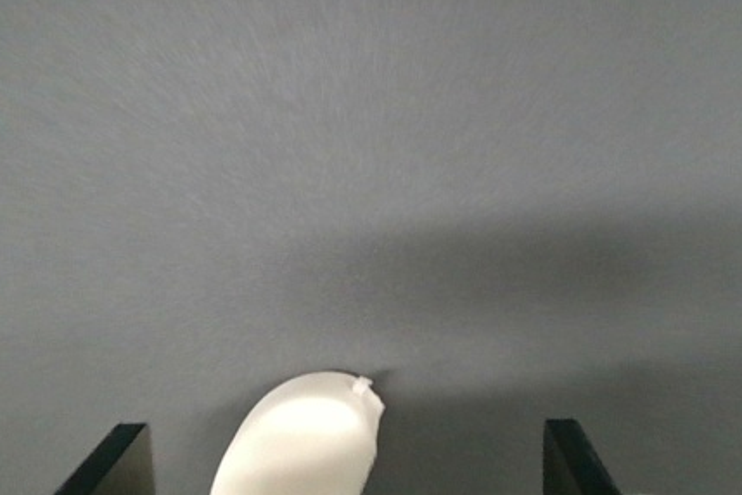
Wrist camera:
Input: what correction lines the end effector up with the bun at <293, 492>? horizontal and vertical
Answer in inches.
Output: 0.7 inches left / 0.8 inches down
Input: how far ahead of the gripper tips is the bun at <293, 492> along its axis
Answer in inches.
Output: roughly 1.0 inches
